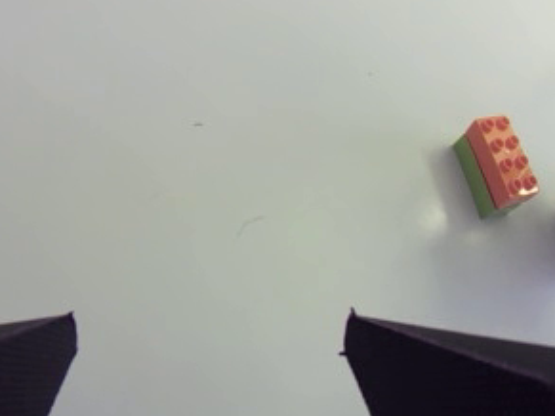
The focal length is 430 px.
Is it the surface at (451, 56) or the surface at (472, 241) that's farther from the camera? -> surface at (451, 56)
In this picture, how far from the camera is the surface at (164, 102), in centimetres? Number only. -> 29.1
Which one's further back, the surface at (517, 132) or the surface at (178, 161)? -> surface at (517, 132)
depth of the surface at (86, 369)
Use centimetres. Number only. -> 22.1
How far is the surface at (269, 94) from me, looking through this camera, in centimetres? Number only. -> 30.8
